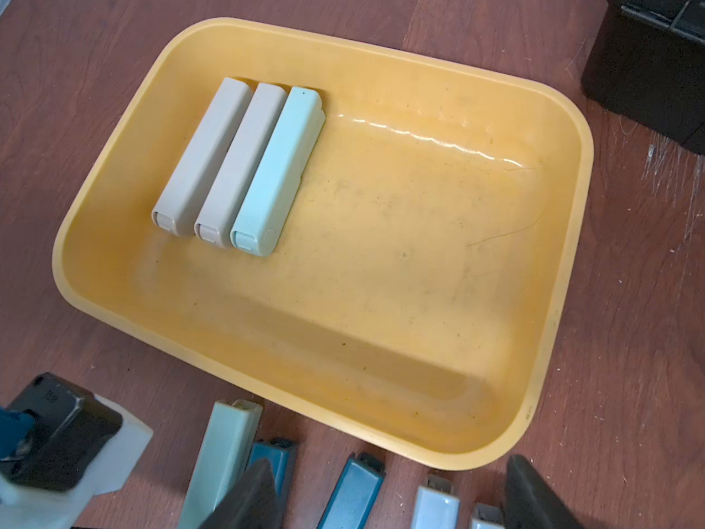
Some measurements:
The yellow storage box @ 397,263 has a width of 25 cm.
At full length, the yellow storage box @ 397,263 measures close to 36 cm.
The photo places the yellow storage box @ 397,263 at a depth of 31 cm.
